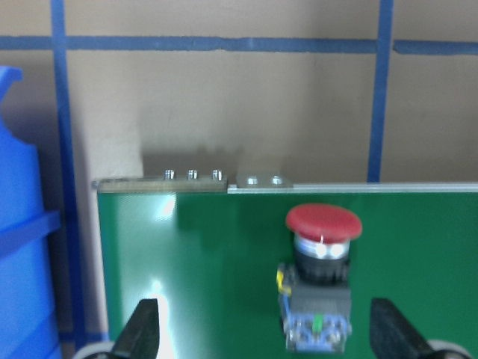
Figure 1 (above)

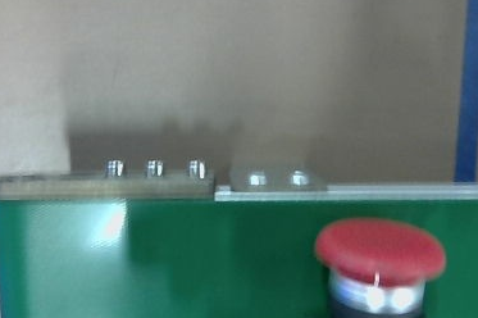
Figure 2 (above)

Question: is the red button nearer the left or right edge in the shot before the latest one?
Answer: right

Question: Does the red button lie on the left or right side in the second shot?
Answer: right

